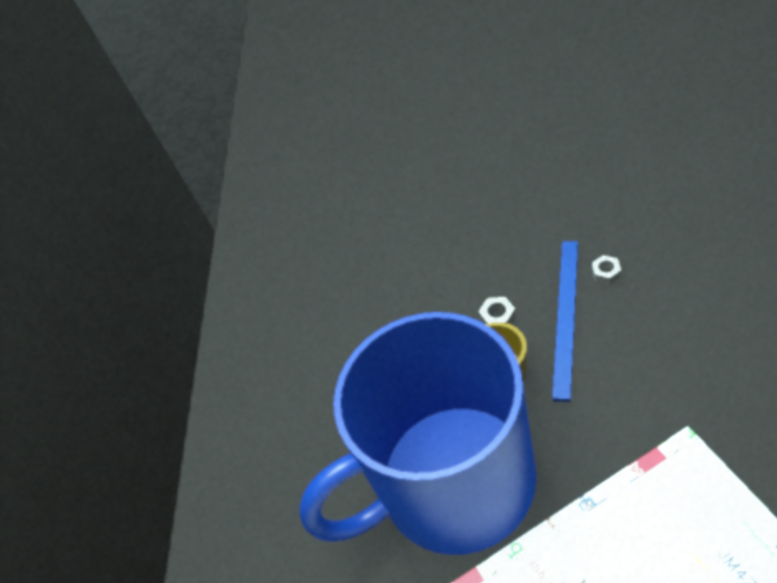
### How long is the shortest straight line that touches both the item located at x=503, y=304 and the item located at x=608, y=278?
~2.2 inches

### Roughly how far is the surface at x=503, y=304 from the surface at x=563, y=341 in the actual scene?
~1.8 inches

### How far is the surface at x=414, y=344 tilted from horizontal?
~90 degrees

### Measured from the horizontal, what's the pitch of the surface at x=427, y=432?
~0 degrees

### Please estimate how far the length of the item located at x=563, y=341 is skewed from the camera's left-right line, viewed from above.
~79 degrees

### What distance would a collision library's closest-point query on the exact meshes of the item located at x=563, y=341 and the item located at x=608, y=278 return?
~0.4 inches

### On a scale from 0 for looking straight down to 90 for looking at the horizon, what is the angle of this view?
~41 degrees

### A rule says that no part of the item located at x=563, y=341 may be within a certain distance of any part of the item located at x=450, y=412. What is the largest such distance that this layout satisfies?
~1.1 inches

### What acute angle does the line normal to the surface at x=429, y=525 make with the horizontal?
~0 degrees

